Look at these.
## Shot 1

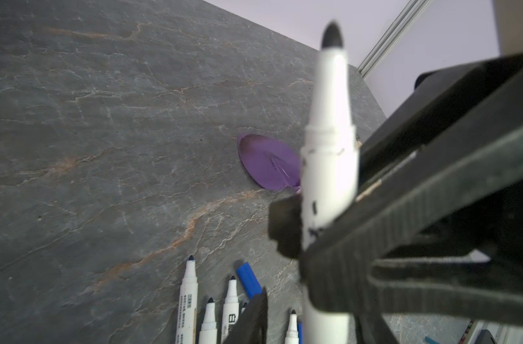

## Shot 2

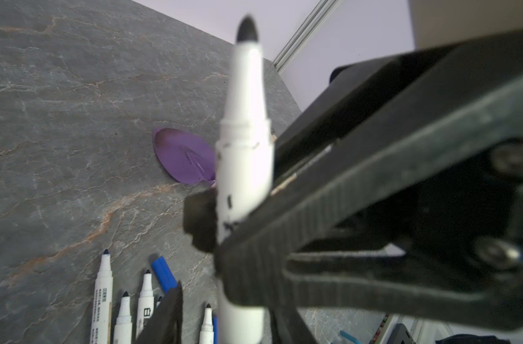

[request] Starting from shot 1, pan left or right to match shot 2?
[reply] right
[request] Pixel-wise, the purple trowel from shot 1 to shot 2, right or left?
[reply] left
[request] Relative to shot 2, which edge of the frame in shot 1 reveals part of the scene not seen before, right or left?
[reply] left
